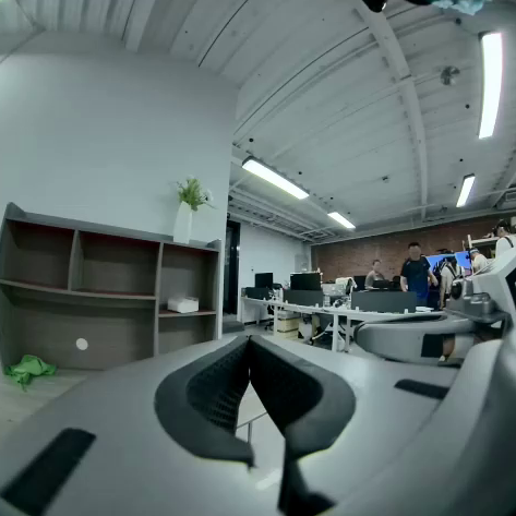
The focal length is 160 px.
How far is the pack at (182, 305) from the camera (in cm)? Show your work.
Actual size ~ 12.7 cm
Edges: (167, 305), (198, 305)
Size in the image = 198 - 167 = 31 px
Depth = focal length * actual size / size in the image = 160 * 12.7 / 31 = 65.5 cm
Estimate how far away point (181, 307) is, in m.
0.601
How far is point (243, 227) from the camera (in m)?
4.205
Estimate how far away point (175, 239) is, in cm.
65.4
